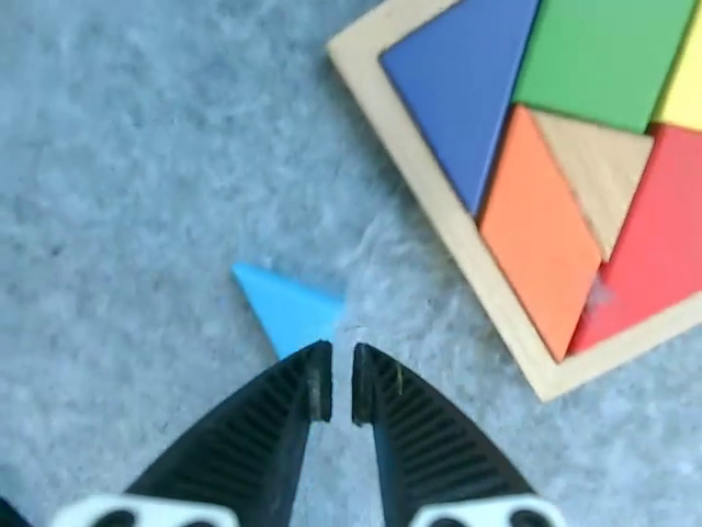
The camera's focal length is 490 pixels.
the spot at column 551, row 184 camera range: 131 mm
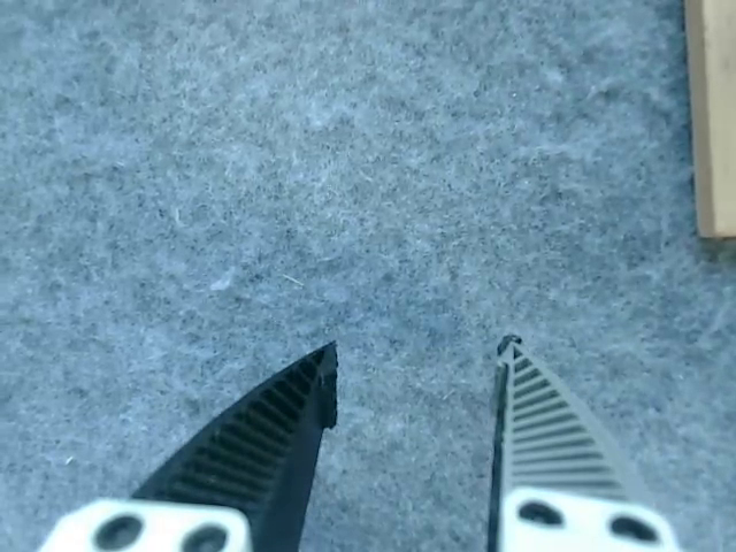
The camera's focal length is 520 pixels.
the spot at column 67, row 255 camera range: 156 mm
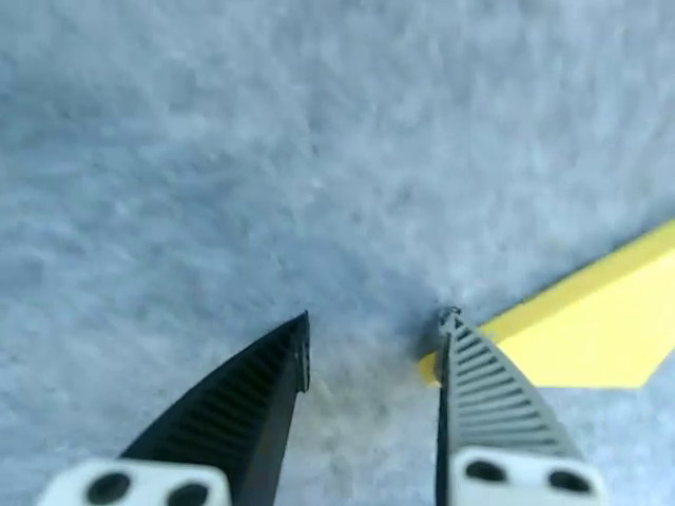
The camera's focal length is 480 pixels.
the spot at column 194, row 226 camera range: 94 mm
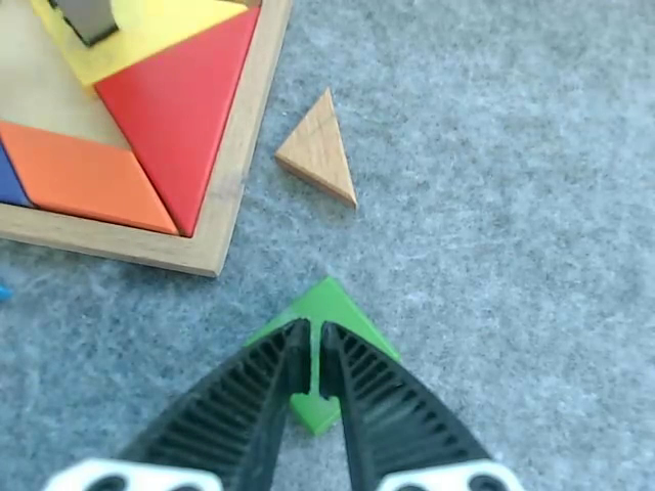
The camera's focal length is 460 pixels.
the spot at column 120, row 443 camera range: 138 mm
